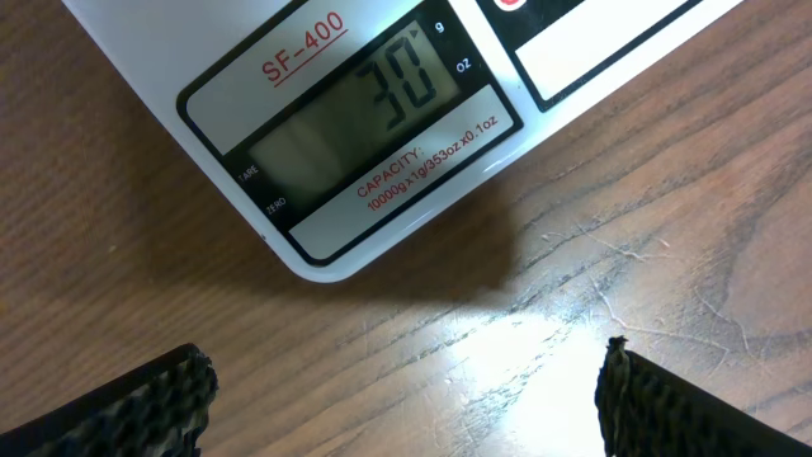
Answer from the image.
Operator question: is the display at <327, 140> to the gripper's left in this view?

Yes

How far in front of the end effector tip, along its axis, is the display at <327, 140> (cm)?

3.2 cm

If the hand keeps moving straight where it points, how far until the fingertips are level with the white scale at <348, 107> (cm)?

3.4 cm

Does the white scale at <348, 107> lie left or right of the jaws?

Left

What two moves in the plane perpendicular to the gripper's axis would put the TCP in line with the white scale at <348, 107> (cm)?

1.4 cm left, then 5.4 cm up

